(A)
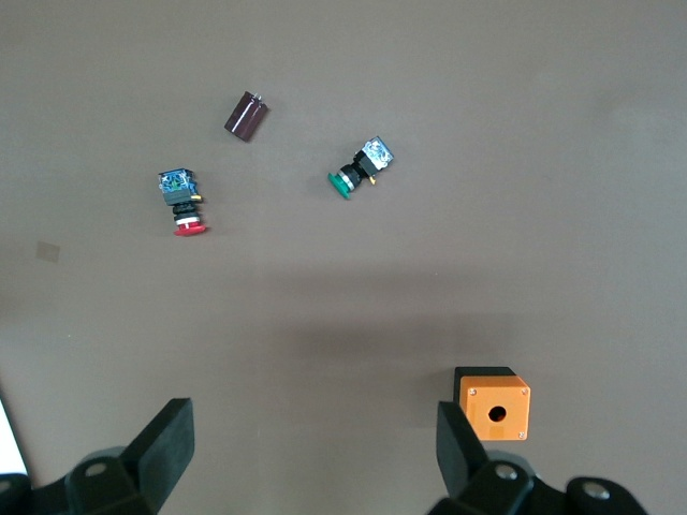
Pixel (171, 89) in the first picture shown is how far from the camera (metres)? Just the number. 0.508
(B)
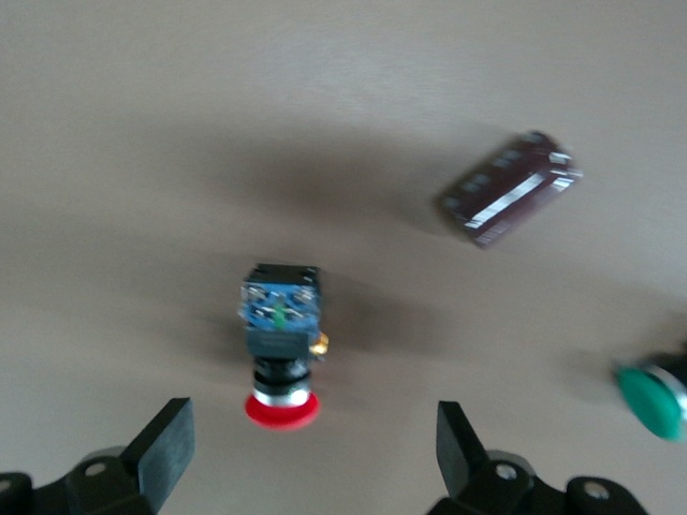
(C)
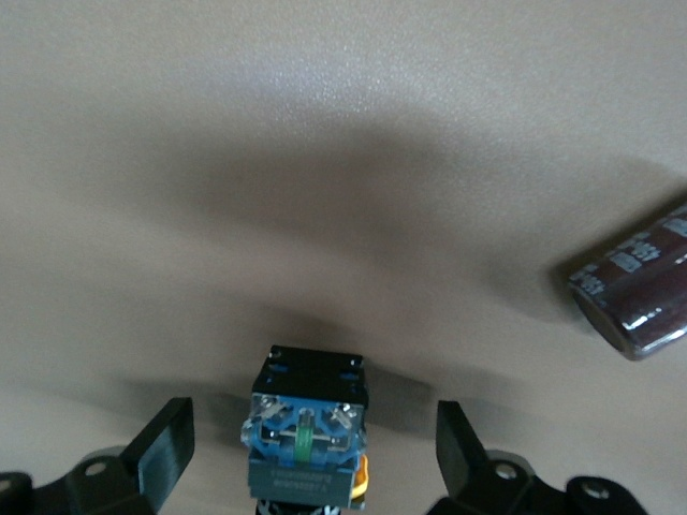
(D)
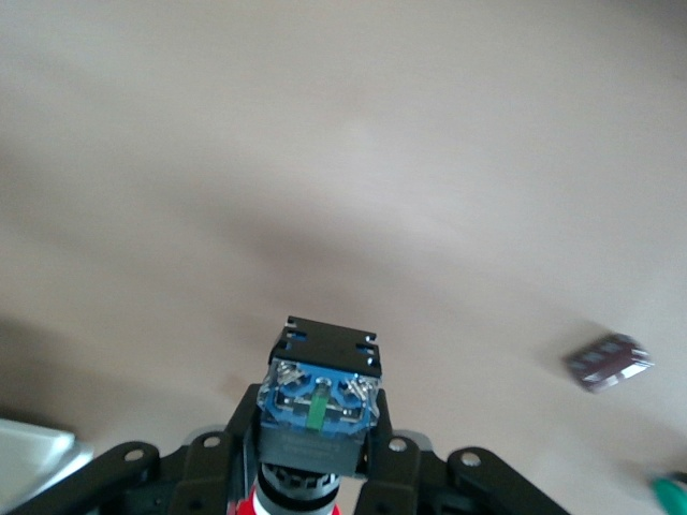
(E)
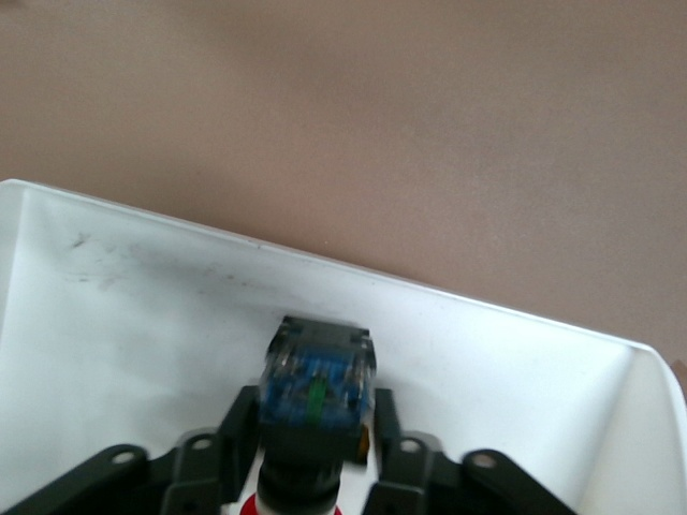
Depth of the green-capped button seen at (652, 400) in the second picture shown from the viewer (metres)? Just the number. 0.212
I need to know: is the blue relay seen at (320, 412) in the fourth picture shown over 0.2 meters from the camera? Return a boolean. false
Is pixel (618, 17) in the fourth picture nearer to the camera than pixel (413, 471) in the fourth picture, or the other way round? pixel (413, 471) in the fourth picture
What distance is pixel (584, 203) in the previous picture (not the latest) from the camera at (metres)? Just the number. 0.339
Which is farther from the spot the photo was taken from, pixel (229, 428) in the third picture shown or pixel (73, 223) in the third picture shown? pixel (229, 428) in the third picture shown
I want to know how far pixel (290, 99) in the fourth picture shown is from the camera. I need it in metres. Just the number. 0.333
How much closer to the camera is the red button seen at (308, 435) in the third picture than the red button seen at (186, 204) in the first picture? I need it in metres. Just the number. 0.387
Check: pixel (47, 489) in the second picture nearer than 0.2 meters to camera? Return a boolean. true
